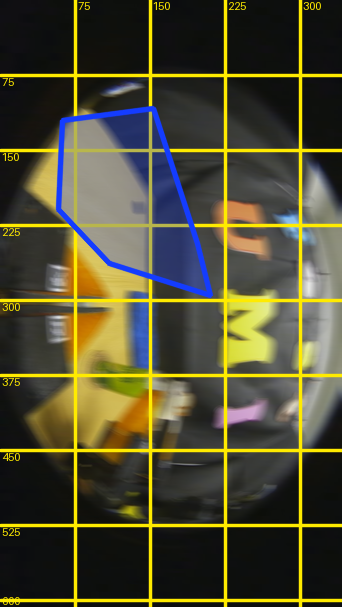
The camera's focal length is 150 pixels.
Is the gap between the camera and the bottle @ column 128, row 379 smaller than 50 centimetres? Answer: Yes.
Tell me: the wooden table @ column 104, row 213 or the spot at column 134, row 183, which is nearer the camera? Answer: The wooden table @ column 104, row 213.
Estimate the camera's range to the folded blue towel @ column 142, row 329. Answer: About 47.6 centimetres.
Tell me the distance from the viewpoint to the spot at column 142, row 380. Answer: About 21.6 centimetres.
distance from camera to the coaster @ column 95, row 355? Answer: About 27.1 centimetres.
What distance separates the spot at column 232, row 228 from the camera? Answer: About 56.6 centimetres.
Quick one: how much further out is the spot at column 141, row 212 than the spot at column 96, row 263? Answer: About 23.0 centimetres.
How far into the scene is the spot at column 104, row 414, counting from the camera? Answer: About 26.0 centimetres.
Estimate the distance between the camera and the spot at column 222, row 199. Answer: About 55.0 centimetres.
